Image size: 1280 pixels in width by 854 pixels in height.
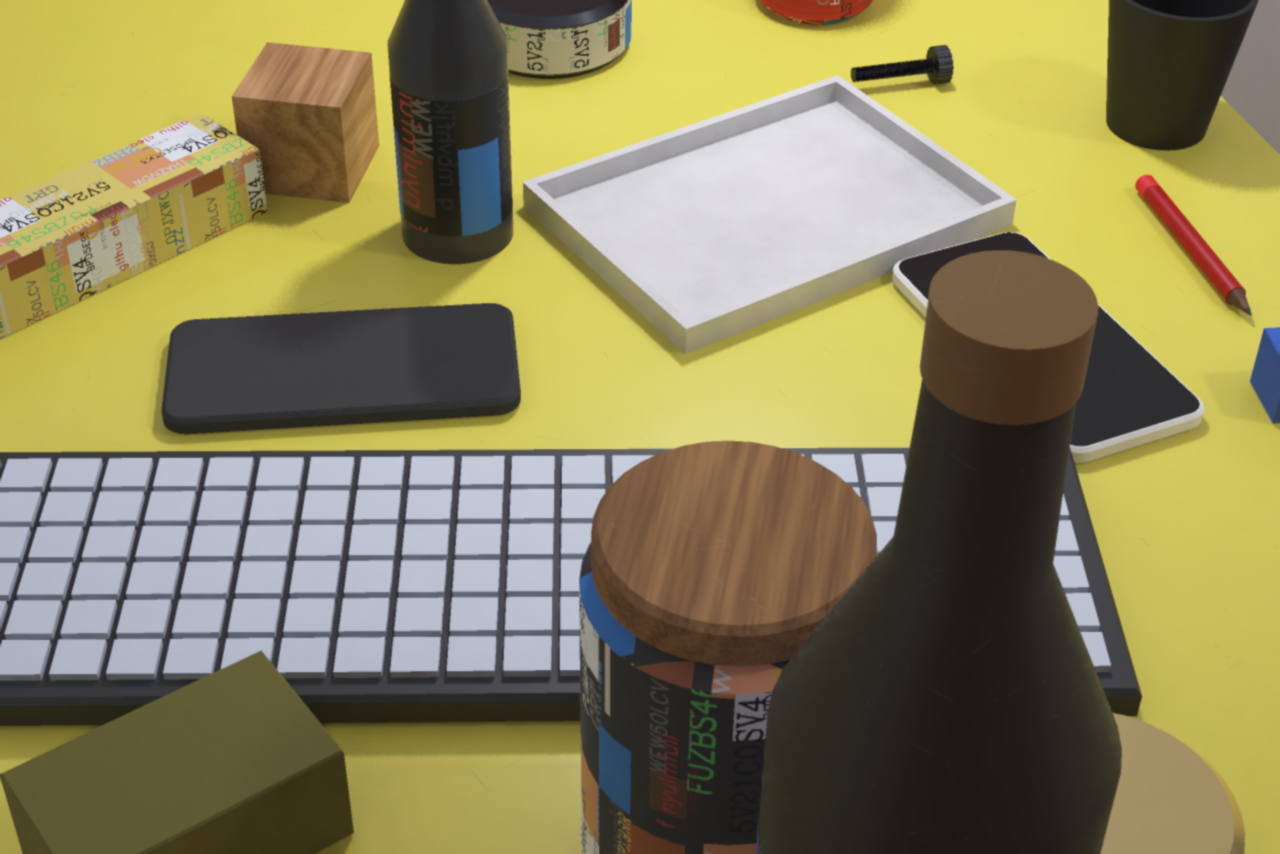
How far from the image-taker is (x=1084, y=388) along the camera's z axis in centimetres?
80.8

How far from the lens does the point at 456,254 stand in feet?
2.888

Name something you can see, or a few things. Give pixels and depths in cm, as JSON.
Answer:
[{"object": "pen", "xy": [1193, 243], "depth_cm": 88.8}, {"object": "phone", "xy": [341, 368], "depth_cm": 81.2}]

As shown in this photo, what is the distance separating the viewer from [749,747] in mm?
533

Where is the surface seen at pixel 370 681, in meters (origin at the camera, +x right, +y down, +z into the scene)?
(-0.091, 0.086, 0.672)

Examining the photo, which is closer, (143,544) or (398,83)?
(143,544)

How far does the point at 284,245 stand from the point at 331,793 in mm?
341

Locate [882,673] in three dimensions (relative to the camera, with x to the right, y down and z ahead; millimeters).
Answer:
(48, 49, 397)

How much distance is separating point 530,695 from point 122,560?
0.161 m

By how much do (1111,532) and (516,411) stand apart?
0.781 ft

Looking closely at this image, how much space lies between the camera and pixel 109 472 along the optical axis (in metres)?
0.748

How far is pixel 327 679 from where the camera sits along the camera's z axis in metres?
0.673

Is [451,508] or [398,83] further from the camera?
[398,83]

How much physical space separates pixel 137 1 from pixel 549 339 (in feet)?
1.228

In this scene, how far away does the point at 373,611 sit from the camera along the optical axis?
2.275 feet

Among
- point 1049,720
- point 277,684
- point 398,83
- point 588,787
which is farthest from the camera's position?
point 398,83

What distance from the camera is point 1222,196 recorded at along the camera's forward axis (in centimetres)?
93.3

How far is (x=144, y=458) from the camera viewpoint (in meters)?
0.754
